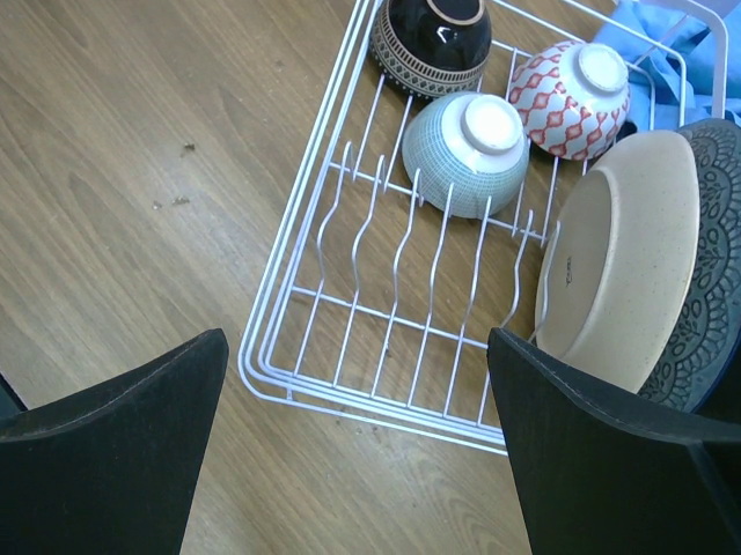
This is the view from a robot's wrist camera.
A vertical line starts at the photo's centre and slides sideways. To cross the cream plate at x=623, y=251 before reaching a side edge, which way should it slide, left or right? right
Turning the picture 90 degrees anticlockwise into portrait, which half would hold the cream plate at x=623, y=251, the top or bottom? top
